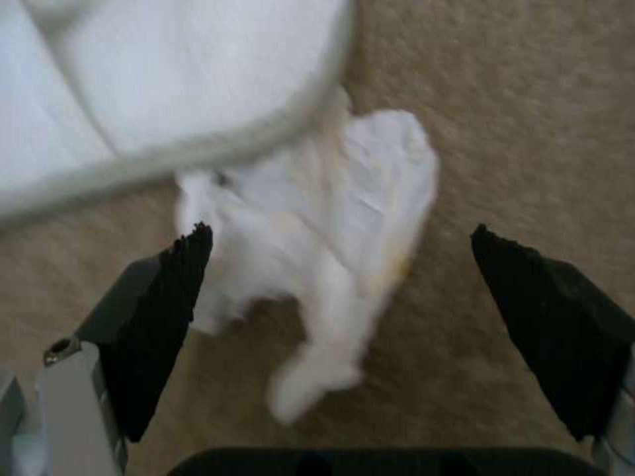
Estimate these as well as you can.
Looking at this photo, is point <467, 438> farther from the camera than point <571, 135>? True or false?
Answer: False.
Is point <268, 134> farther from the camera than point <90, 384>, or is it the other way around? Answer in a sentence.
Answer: Of the two, point <268, 134> and point <90, 384>, the farther is point <268, 134>.
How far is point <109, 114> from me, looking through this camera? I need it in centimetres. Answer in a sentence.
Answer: Relative to the camera, point <109, 114> sits at a depth of 13.7 cm.
